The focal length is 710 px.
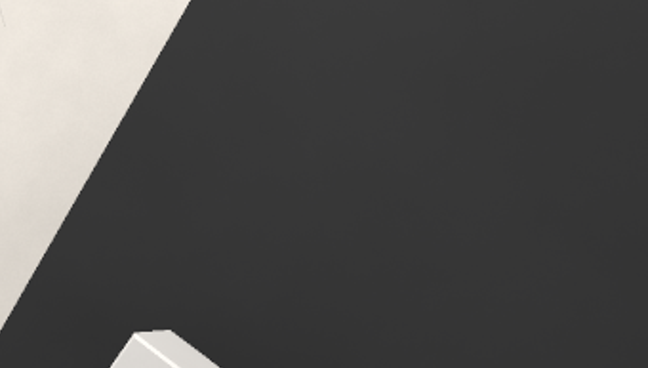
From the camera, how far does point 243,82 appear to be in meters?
0.204

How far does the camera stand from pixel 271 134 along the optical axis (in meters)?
0.201

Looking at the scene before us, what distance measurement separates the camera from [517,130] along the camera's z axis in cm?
19.6

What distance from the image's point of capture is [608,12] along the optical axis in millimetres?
200
